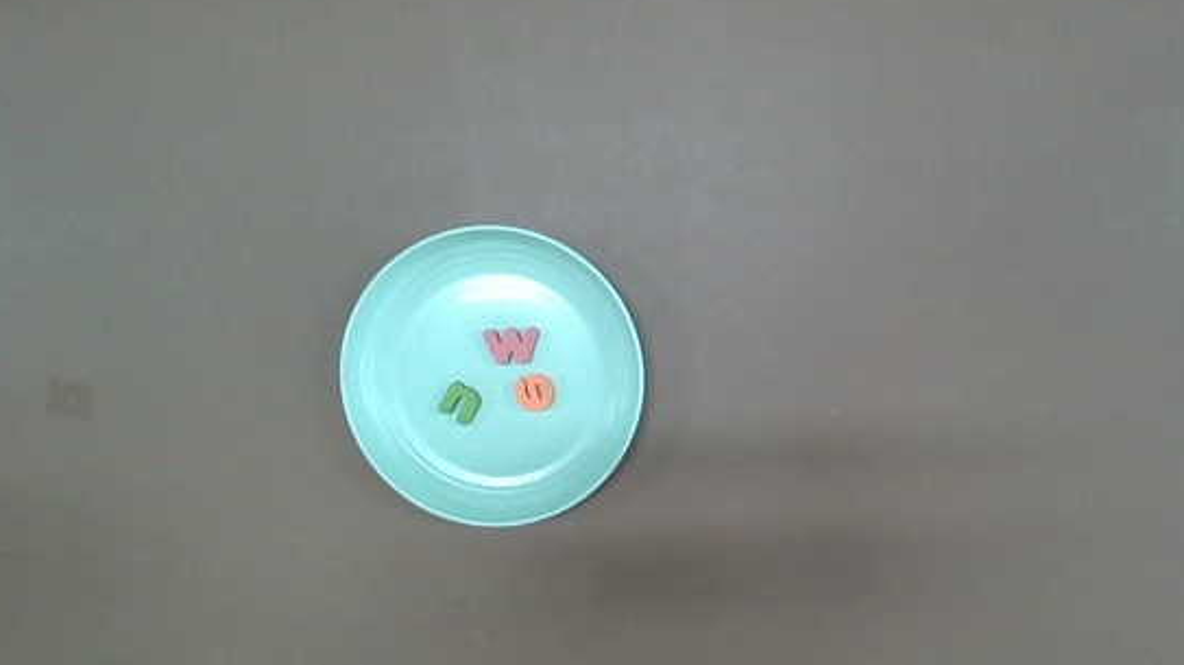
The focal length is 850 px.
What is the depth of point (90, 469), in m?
0.583
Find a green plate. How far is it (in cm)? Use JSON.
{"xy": [400, 430], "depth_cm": 57.3}
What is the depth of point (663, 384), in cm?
57.6
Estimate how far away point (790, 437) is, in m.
0.580
